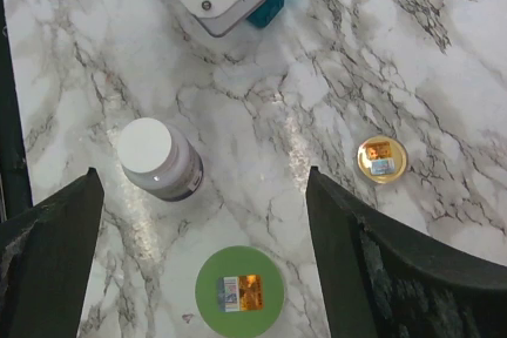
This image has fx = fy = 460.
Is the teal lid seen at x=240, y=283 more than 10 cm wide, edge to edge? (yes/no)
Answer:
No.
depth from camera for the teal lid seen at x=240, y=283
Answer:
Depth: 25.2 cm.
